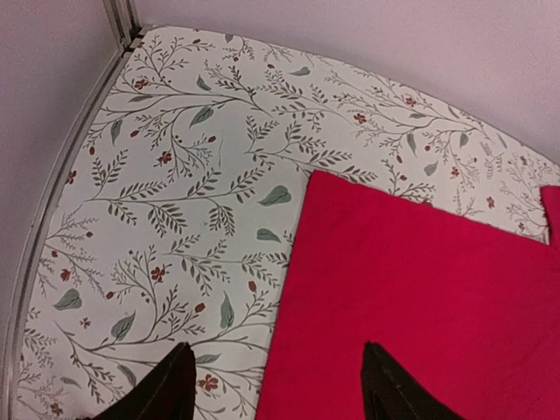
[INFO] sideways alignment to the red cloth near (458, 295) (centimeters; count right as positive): 19.9
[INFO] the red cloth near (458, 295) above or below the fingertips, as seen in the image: above
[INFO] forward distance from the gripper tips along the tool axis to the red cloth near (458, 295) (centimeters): 14.9
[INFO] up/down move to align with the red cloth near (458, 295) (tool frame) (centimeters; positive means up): -12.2
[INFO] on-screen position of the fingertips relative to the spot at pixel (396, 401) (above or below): above
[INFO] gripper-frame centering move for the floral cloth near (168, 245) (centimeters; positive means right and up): -9.9, -5.4
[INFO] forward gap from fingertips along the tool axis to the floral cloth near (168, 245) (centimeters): 15.2
